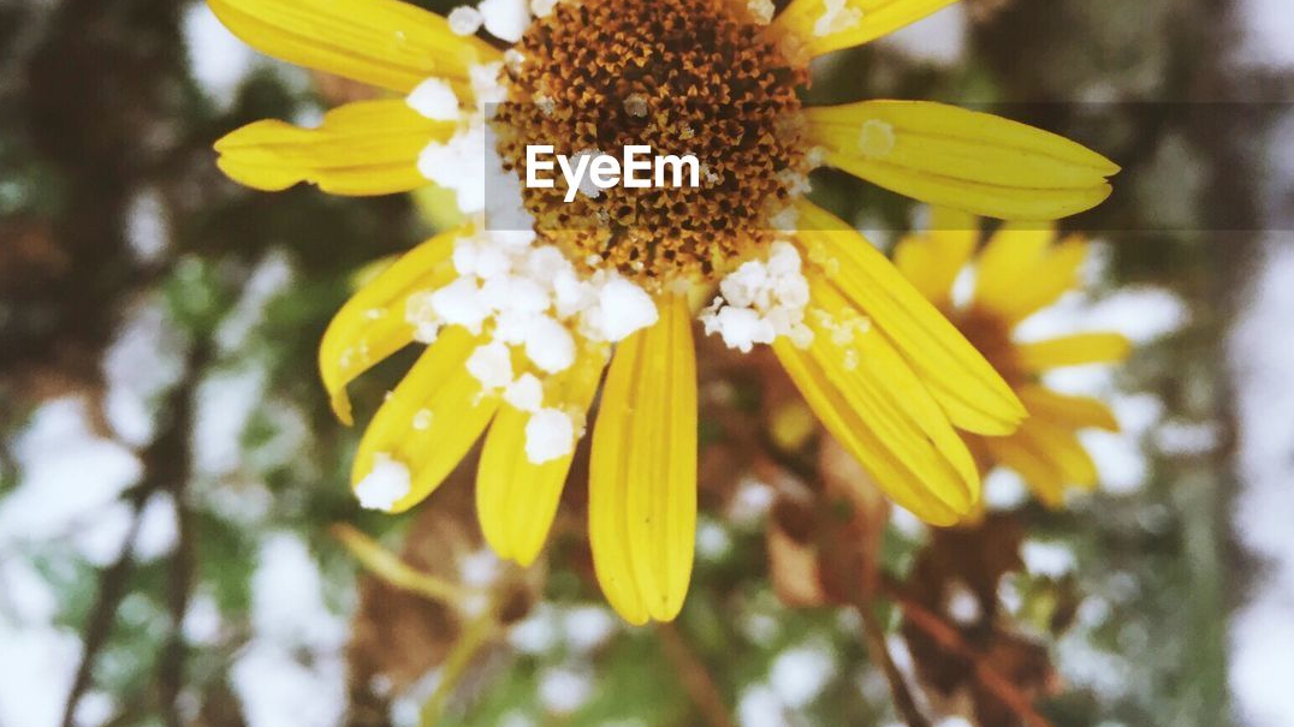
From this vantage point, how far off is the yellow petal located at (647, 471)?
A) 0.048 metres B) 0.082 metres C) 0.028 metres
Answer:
B)
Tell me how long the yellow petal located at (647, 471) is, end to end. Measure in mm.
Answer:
20 millimetres
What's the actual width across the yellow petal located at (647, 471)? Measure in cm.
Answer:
0.6 centimetres
